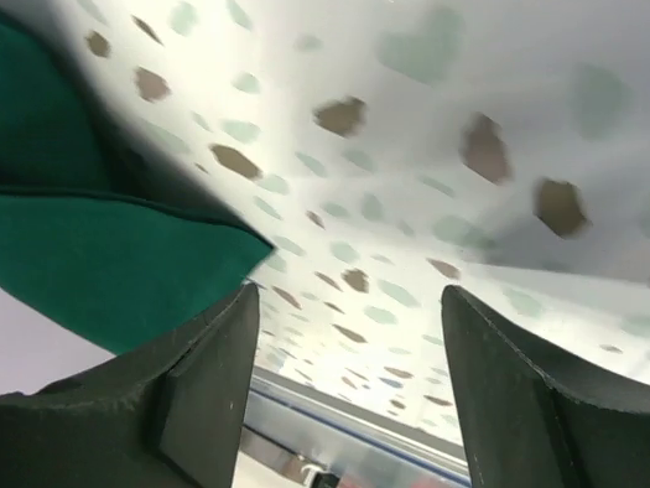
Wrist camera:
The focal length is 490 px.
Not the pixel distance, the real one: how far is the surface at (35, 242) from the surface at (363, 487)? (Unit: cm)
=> about 84.0 centimeters
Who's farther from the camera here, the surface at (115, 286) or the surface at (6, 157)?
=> the surface at (115, 286)
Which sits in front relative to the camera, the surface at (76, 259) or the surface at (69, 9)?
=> the surface at (69, 9)
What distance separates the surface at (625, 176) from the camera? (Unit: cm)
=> about 9.8 centimeters
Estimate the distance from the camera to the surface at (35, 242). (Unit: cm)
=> about 19.1 centimeters
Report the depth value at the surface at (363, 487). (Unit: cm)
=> about 88.2 centimeters
